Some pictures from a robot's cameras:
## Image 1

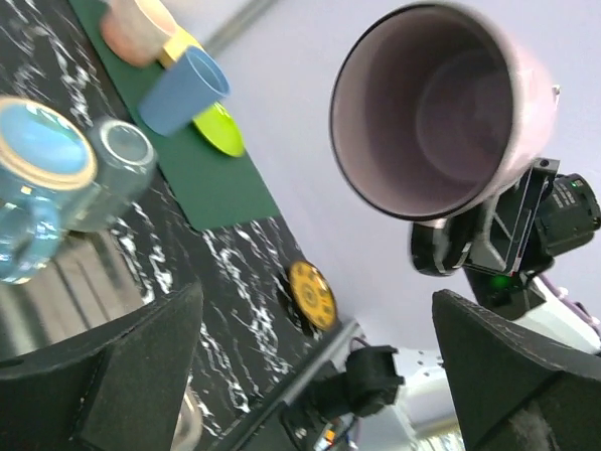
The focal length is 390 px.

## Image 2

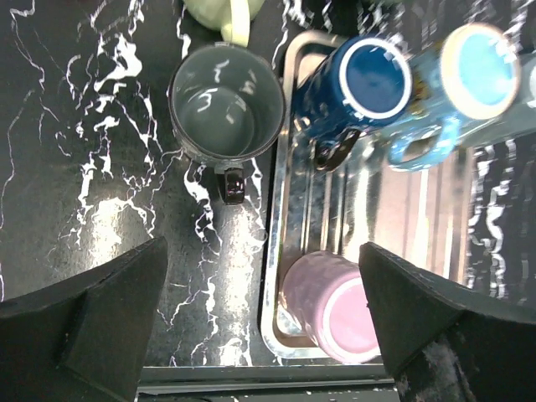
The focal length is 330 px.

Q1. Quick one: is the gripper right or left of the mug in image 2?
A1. left

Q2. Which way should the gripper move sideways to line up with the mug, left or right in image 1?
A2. left

